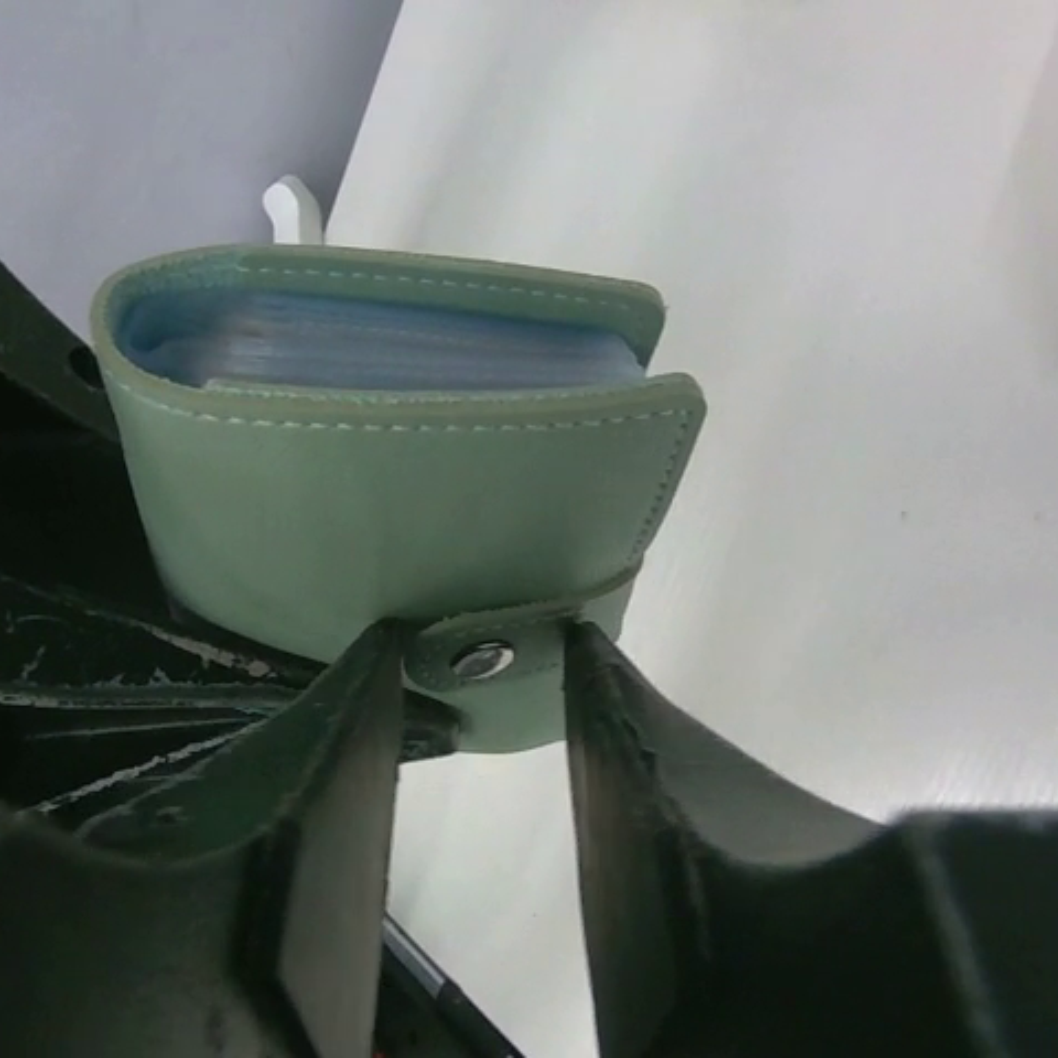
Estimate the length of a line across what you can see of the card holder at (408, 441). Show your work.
True size ~ 6.9 cm
Edge pixels: (127, 460), (656, 529)
Size in the image = sqrt((656 - 127)**2 + (529 - 460)**2) = 533 px
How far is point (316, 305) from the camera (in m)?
0.12
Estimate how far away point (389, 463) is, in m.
0.11
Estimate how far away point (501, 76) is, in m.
0.53
